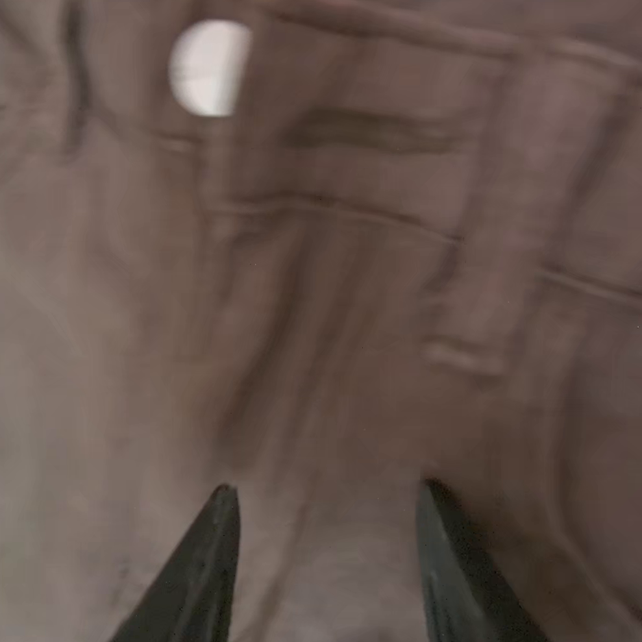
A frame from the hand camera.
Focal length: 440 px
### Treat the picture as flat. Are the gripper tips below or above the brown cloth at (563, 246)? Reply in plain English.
In the picture, the gripper tips are below the brown cloth at (563, 246).

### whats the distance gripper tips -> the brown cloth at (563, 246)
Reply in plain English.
The brown cloth is located 0.071 meters from the end effector's fingertips.

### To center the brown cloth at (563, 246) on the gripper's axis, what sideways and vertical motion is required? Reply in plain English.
The in-plane displacement from the gripper axis to the brown cloth at (563, 246) amounts to 0.045 meters to the right and 0.053 meters up.

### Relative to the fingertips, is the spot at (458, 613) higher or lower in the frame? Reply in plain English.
The spot at (458, 613) is lower in the frame.

